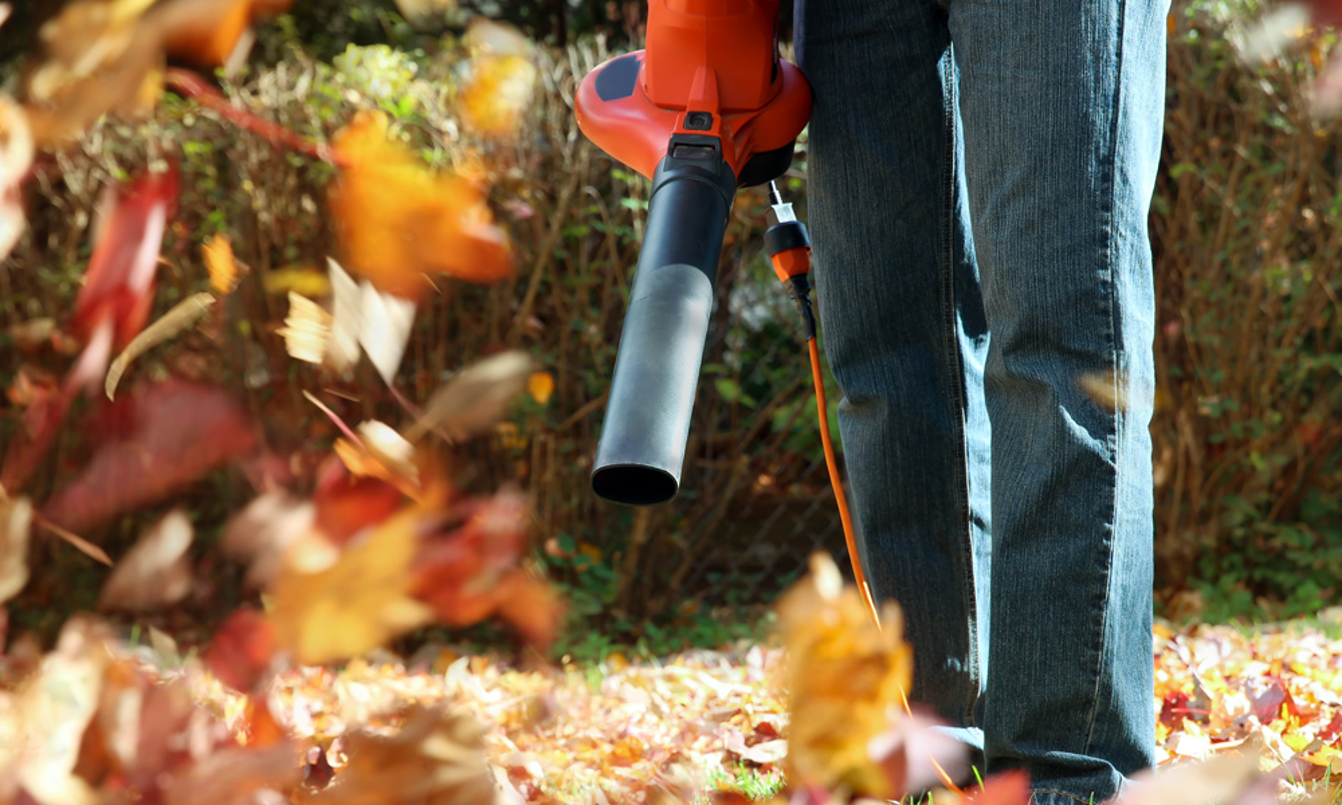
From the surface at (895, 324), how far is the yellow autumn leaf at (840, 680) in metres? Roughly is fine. 1.1
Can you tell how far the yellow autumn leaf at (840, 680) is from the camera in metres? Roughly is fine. 0.8
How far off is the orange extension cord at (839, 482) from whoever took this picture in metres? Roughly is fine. 1.9
